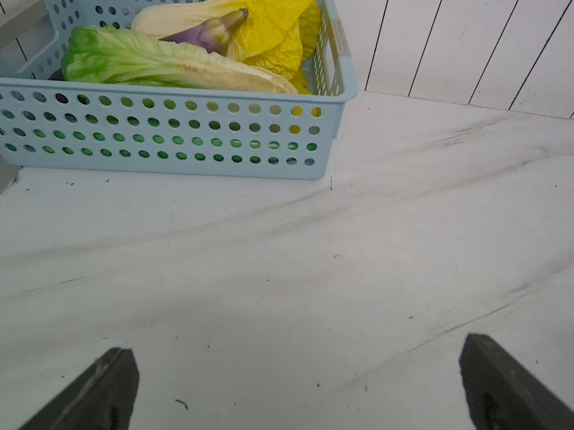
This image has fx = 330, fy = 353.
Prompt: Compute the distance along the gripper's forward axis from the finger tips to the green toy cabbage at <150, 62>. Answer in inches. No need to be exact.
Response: 7 inches

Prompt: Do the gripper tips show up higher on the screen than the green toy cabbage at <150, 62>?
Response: no

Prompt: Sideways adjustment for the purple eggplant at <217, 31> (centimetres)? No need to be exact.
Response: 5 centimetres left

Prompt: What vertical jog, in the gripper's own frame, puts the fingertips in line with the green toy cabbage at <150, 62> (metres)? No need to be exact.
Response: 0.05 metres up

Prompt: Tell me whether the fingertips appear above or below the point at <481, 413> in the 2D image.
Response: above

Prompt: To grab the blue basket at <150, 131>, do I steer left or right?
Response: left

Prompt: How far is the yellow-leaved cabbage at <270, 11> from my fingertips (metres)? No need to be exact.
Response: 0.31 metres

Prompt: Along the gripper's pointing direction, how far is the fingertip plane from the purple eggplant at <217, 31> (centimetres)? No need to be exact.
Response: 26 centimetres

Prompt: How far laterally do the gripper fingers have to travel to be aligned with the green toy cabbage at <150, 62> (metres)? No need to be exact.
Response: 0.09 metres left

